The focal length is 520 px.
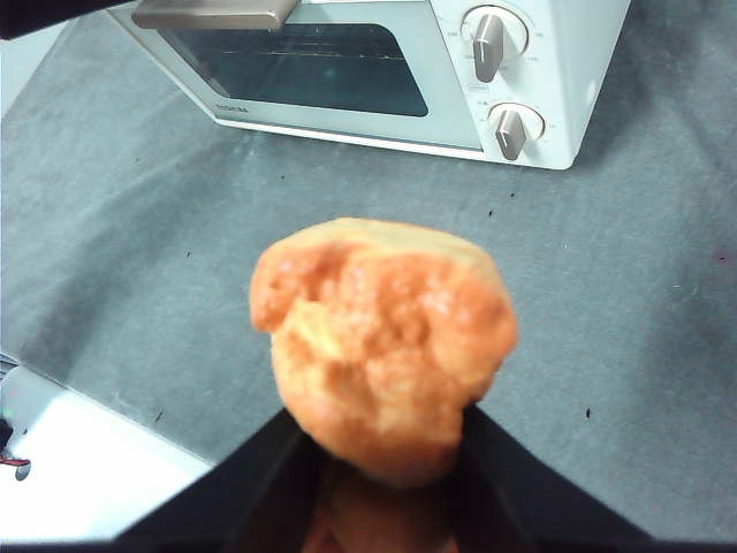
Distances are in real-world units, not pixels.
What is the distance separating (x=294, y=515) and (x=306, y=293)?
40mm

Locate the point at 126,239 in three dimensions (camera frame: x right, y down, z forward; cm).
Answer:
(-27.6, -3.9, 57.4)

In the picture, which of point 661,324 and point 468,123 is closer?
point 661,324

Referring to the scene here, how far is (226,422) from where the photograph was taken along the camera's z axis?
43.2 cm

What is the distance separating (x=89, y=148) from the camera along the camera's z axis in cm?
67.1

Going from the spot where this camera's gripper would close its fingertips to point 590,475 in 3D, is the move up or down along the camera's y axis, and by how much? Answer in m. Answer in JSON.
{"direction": "down", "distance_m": 0.092}

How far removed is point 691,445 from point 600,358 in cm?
6.8

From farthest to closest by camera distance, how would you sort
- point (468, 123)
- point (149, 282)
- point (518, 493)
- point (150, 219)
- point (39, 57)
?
point (39, 57) → point (150, 219) → point (149, 282) → point (468, 123) → point (518, 493)

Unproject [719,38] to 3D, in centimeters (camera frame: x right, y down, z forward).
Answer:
(25.9, -18.0, 39.3)

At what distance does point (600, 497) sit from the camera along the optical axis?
1.016 ft

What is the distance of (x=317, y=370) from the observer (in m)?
0.084

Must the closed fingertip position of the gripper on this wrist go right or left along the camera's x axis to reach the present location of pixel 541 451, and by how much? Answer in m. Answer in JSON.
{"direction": "right", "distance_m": 0.103}

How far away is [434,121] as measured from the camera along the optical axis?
0.386 m

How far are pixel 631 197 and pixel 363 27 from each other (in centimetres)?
22.0

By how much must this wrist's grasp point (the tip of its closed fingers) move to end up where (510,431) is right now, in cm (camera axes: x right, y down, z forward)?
(8.7, 7.4, 22.0)

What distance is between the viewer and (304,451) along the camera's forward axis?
9.6 centimetres

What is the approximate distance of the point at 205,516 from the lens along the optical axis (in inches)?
2.78

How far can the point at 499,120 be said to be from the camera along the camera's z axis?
333mm

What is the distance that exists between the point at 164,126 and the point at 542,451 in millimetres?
552

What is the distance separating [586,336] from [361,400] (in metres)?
0.302

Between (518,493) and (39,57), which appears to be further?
(39,57)

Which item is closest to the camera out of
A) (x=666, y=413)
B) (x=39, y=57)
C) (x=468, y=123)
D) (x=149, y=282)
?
(x=666, y=413)

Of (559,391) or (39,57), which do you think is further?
(39,57)

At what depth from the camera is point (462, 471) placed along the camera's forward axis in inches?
3.68

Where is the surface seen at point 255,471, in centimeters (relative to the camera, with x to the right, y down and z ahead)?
(-1.9, 3.1, 8.2)

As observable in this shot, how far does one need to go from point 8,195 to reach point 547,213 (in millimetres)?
700

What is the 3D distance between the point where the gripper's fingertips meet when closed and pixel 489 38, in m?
0.211
